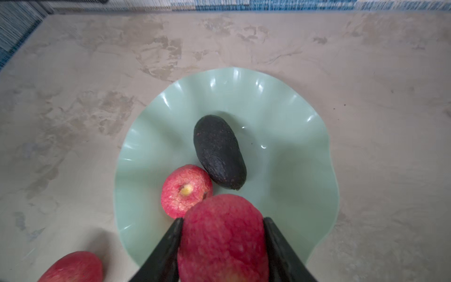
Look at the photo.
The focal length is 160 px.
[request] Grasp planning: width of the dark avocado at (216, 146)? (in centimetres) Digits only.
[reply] 4.7
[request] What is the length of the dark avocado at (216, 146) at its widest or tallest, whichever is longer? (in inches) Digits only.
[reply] 3.4
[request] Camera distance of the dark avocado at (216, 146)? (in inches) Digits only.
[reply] 7.0
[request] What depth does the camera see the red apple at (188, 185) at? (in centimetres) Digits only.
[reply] 16.5
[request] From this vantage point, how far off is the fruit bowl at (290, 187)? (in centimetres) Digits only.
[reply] 17.5
